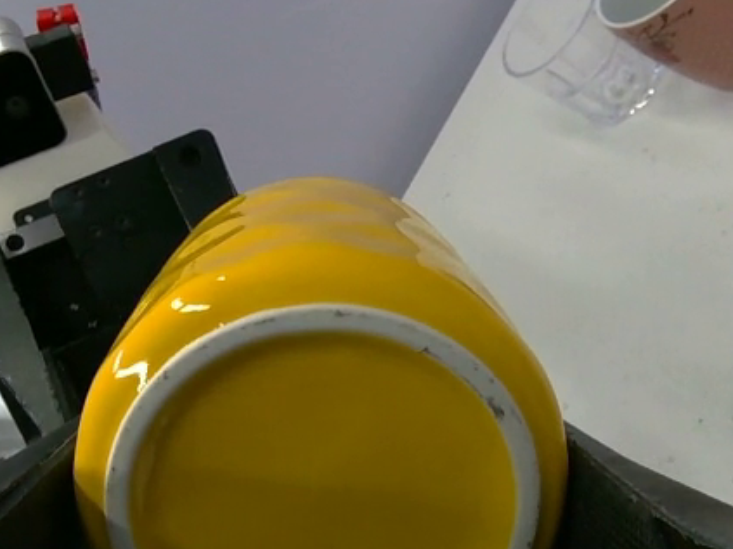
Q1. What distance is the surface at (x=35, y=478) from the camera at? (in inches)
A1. The depth is 3.7 inches.

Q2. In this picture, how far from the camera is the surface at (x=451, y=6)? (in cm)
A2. I'd estimate 74.9 centimeters.

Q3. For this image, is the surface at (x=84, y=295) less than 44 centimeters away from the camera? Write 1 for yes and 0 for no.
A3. 1

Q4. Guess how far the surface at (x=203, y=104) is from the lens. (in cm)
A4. Looks like 69.6 centimeters.

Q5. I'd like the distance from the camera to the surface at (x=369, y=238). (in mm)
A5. It's roughly 113 millimeters from the lens.

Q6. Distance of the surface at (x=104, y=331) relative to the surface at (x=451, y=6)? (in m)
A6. That's roughly 0.631 meters.

